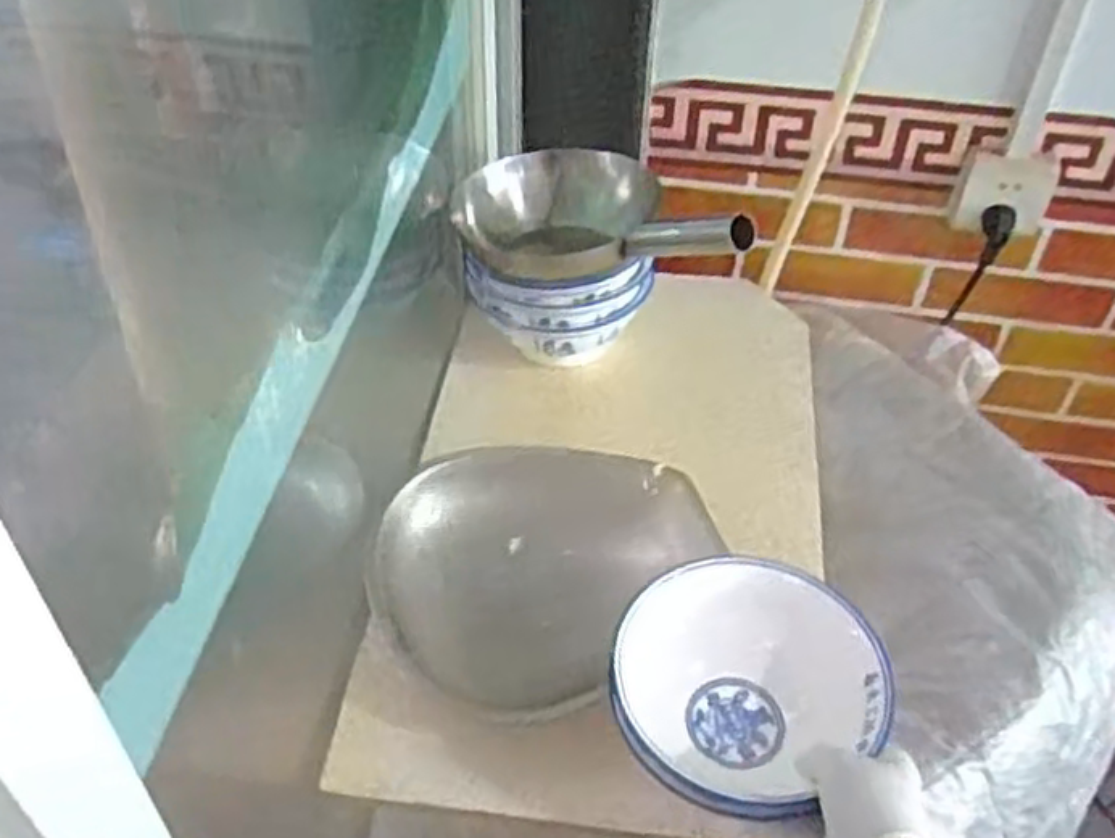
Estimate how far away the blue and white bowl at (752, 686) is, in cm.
73.4
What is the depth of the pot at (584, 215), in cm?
100.7
